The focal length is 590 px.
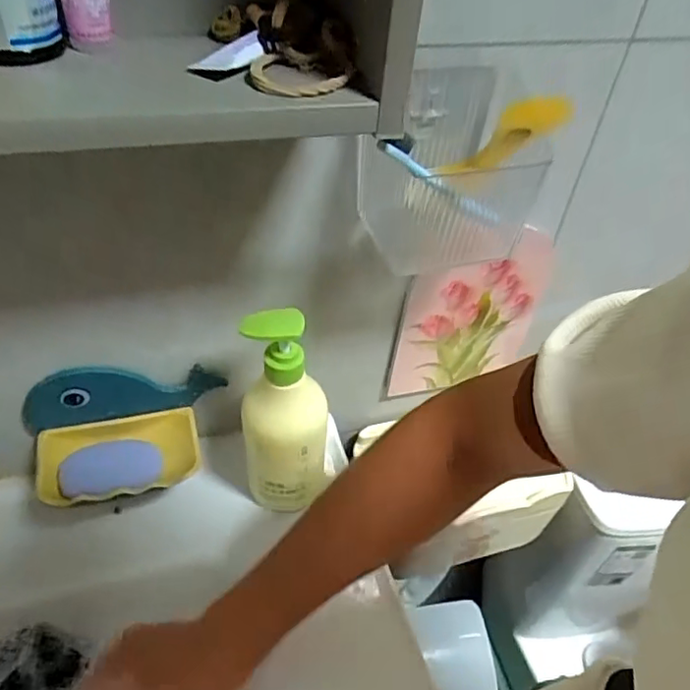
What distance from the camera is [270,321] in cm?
41.9

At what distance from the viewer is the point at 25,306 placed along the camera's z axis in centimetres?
43.1

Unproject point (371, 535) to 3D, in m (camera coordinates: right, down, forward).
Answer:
(0.017, 0.123, 0.384)

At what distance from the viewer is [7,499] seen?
52.6 cm

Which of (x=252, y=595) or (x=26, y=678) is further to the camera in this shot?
(x=26, y=678)

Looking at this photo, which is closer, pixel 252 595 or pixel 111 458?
pixel 252 595

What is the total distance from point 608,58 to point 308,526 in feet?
1.320

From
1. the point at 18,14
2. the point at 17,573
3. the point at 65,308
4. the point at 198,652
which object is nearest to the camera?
the point at 18,14

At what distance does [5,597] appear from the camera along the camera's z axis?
47.9 cm

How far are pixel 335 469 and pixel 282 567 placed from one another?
8.96 inches

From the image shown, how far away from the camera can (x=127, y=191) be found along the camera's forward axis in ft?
1.320

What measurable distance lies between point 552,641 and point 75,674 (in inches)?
27.14

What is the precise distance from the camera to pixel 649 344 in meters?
0.265

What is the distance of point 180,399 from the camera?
53.3 centimetres

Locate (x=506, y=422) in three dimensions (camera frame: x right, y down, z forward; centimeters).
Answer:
(9.8, 4.7, 36.1)

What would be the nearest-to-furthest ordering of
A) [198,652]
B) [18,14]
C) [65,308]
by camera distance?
[18,14]
[198,652]
[65,308]

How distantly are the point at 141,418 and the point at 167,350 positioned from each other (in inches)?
2.90

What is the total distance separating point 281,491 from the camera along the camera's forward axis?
52.2cm

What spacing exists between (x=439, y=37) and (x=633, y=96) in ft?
0.651

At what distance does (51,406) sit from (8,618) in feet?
0.579

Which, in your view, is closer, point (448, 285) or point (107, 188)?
point (107, 188)

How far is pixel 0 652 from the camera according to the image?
1.597 feet

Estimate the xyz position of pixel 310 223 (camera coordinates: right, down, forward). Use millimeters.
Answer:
(-27, -94, 458)
